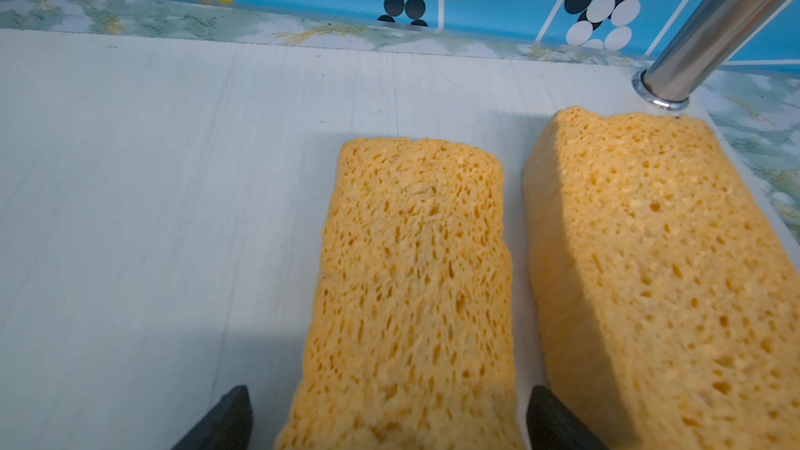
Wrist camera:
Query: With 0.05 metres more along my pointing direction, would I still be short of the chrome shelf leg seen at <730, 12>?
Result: yes
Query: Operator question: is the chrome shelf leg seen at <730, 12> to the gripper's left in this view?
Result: no
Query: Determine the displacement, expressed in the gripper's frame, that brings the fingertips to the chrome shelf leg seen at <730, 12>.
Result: right by 0.156 metres, up by 0.093 metres, forward by 0.109 metres
